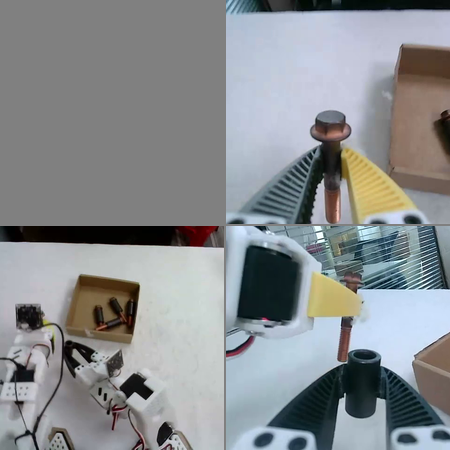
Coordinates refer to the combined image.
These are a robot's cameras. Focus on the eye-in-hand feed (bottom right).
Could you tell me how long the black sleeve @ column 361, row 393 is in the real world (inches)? 1.5 inches
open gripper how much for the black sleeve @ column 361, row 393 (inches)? 0.8 inches
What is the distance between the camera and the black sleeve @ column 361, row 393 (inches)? 4.6 inches
